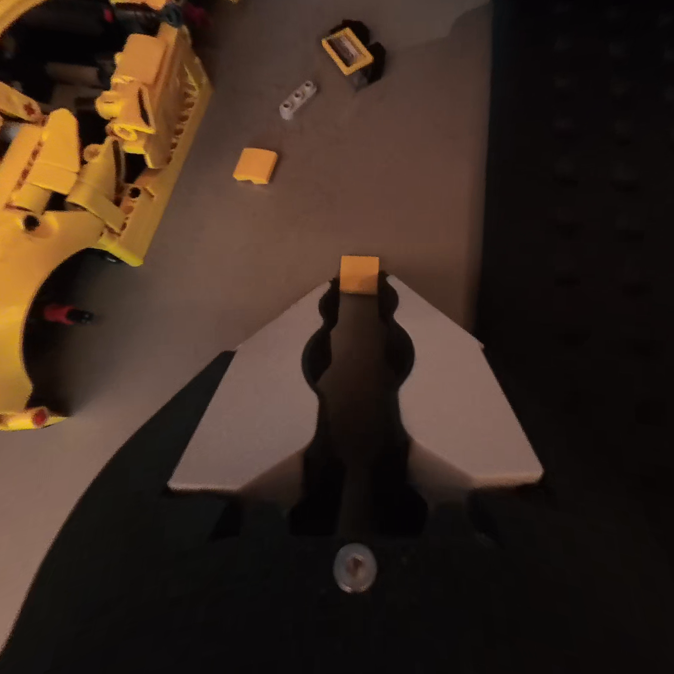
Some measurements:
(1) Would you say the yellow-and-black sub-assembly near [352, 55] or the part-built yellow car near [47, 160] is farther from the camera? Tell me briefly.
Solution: The yellow-and-black sub-assembly is deeper.
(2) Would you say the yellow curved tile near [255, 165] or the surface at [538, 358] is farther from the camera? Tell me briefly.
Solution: The yellow curved tile near [255, 165] is deeper.
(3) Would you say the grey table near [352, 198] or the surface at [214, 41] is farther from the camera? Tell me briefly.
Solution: The surface at [214, 41] is deeper.
